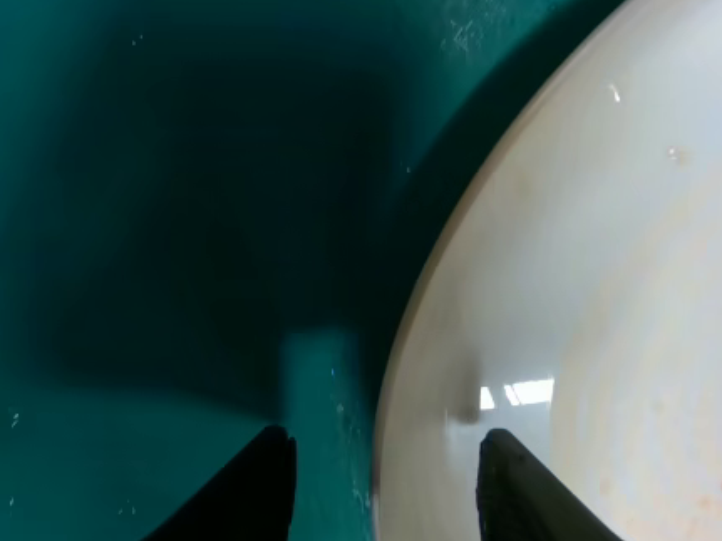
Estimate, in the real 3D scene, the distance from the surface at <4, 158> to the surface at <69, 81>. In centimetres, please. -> 1.7 cm
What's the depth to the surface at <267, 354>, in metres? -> 0.104 m
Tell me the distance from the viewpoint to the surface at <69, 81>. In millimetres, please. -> 86 mm
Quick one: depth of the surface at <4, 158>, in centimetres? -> 9.0 cm
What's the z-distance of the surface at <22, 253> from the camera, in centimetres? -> 9.6 cm
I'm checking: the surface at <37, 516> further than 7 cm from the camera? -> yes
